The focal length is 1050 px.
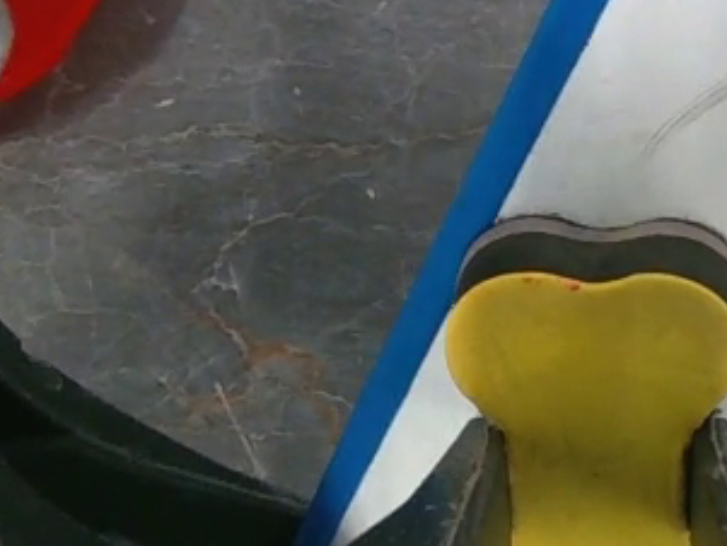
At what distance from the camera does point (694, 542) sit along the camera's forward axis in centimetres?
12.0

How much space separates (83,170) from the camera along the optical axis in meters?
0.260

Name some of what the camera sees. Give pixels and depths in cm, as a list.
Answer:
- yellow eraser (592, 404): 12.9 cm

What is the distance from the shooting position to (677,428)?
0.420ft

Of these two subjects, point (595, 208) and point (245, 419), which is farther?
point (245, 419)

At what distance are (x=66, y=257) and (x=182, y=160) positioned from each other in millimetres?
34

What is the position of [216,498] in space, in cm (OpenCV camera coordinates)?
(-2.2, 3.6, 17.4)

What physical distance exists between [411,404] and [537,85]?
0.188 feet

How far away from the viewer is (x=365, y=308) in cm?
25.7

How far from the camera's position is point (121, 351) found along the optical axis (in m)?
0.257

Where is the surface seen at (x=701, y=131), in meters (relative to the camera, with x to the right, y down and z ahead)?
(0.044, -0.019, 0.131)

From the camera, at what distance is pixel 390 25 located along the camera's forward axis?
0.262 metres

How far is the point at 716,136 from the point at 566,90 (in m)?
0.020

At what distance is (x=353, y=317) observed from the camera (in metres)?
0.257

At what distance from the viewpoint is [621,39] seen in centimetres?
12.8

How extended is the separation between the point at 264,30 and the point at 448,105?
4.6 centimetres

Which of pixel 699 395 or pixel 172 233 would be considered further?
pixel 172 233
